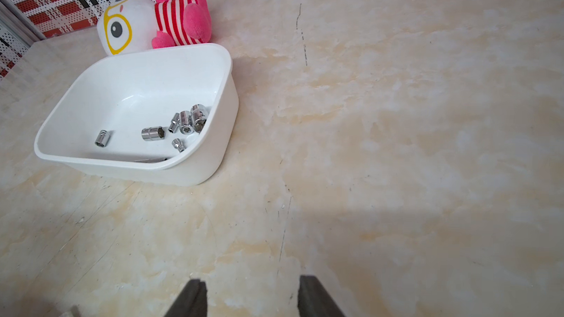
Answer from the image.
Question: If the picture were mirrored top-to-bottom, would the small socket at (154, 133) then sit nearer the top edge than the plush doll at (138, 23)?
Answer: yes

Question: Suppose the photo fades out column by column, beginning on the right. Is the plush doll at (138, 23) gone before the middle of the picture?
Answer: no

